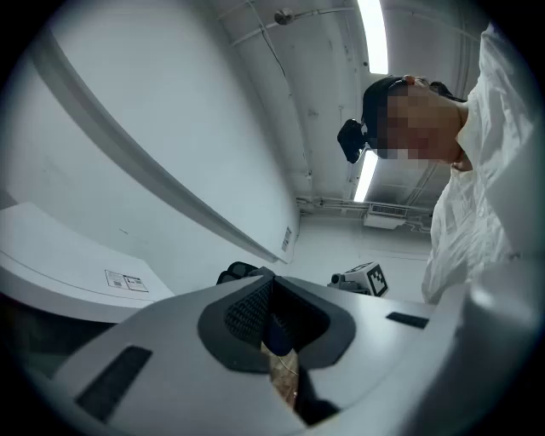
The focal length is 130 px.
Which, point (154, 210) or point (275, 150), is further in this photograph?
point (275, 150)

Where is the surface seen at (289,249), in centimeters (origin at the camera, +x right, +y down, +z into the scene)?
(43.8, 86.1, 318.3)

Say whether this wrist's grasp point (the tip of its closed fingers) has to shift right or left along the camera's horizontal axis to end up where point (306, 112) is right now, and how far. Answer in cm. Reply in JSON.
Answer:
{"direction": "right", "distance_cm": 51.5}

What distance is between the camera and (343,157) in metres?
2.06

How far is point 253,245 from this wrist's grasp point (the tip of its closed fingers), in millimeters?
1945

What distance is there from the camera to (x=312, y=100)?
1448mm

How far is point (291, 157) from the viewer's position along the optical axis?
2280mm

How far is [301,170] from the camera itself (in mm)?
2474

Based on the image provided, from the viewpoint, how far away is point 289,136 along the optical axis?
1.95m

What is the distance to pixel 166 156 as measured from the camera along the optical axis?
2.267ft

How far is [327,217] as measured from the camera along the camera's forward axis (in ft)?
11.86

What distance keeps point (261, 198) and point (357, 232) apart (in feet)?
9.40

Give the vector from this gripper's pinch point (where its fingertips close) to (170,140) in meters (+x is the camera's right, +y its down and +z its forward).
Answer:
(-0.723, -0.582, 0.581)

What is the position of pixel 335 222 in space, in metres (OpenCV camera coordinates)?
(1.804, 0.193, 3.459)

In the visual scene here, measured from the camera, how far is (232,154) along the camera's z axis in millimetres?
1241

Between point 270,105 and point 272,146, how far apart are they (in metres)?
0.65

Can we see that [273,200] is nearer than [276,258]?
Yes

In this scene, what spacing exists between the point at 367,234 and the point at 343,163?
210.1 cm

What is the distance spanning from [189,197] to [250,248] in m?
1.20

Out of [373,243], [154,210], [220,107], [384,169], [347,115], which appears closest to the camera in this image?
[154,210]

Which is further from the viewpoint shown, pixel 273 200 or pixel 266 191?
pixel 273 200

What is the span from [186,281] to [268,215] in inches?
56.72

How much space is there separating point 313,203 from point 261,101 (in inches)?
95.32

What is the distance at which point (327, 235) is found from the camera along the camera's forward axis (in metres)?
3.36

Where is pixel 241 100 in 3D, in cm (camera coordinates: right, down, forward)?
(-36.8, -136.1, 120.3)

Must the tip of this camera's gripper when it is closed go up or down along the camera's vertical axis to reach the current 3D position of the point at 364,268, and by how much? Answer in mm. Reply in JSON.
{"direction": "down", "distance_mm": 41}

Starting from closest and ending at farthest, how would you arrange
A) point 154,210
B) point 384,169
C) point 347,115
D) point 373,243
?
point 154,210 → point 347,115 → point 384,169 → point 373,243
